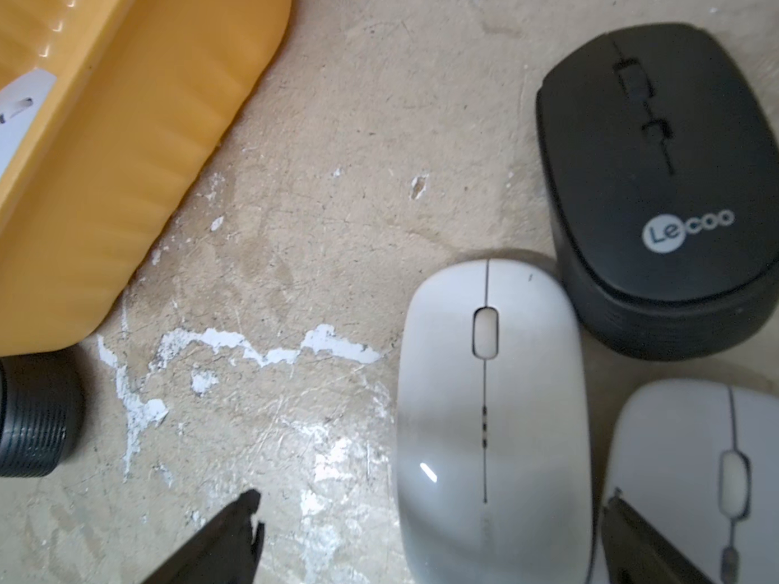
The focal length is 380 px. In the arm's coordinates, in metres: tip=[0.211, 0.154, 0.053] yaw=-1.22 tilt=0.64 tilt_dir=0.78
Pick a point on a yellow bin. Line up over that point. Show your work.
Yellow bin: pixel (157, 46)
Spot straight below the gripper: (441, 495)
Offset right in the picture ≈ -0.100 m
Offset up in the picture ≈ 0.140 m
Picture right, in the arm's axes = (cos(yaw), sin(yaw)) = (cos(-1.22), sin(-1.22)) = (0.344, -0.939)
Picture up, in the arm's axes = (-sin(yaw), cos(yaw)) = (0.939, 0.344)
Move = offset right · picture right + offset up · picture up = -0.100 · (0.344, -0.939) + 0.140 · (0.939, 0.344) = (0.097, 0.142) m
Target = tip + move = (0.211, 0.154) + (0.097, 0.142) = (0.308, 0.296) m
Distance to move = √(0.097² + 0.142²) = 0.172 m
Lined up before the move (within 0.02 m)? 0.172 ≥ 0.02, so no
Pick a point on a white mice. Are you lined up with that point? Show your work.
White mice: pixel (494, 481)
Spot straight below the gripper: (441, 495)
Offset right in the picture ≈ 0.015 m
Offset up in the picture ≈ 0.005 m
Picture right, in the arm's axes = (cos(yaw), sin(yaw)) = (cos(-1.22), sin(-1.22)) = (0.344, -0.939)
Picture up, in the arm's axes = (-sin(yaw), cos(yaw)) = (0.939, 0.344)
Move = offset right · picture right + offset up · picture up = 0.015 · (0.344, -0.939) + 0.005 · (0.939, 0.344) = (0.010, -0.012) m
Target = tip + move = (0.211, 0.154) + (0.010, -0.012) = (0.221, 0.142) m
Distance to move = √(0.010² + (-0.012)²) = 0.016 m
Lined up (within 0.02 m)? 0.016 < 0.02, so yes
